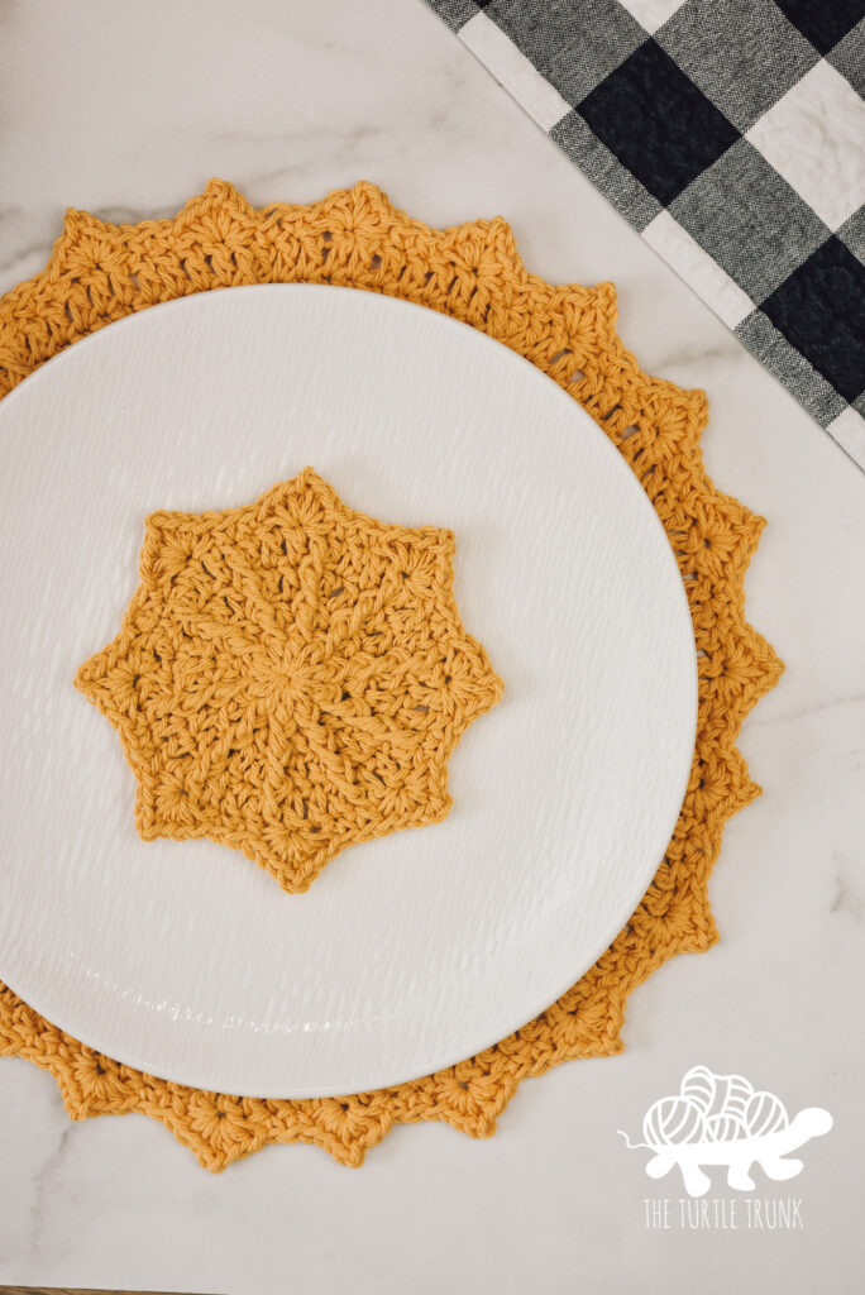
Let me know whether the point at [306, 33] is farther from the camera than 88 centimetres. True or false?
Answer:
False
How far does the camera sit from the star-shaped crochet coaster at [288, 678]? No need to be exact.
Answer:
That's 34 centimetres.
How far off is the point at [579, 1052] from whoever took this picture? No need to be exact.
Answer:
Somewhere near 36 centimetres.
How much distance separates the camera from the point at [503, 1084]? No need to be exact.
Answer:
The point at [503, 1084] sits about 36 centimetres away.
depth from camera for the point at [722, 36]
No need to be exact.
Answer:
I'd estimate 38 centimetres.
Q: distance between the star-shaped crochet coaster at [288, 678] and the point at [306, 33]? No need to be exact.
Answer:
Around 23 centimetres.
